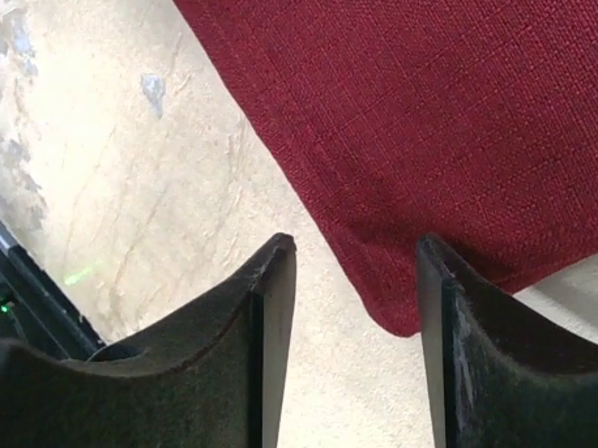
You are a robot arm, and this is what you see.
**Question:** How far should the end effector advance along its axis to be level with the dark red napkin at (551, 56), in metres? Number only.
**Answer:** 0.015

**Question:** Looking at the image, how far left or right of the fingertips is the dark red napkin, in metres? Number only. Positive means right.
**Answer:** +0.042

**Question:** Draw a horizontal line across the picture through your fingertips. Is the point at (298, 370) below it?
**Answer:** yes

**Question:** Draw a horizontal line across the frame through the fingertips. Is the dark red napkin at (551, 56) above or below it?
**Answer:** above

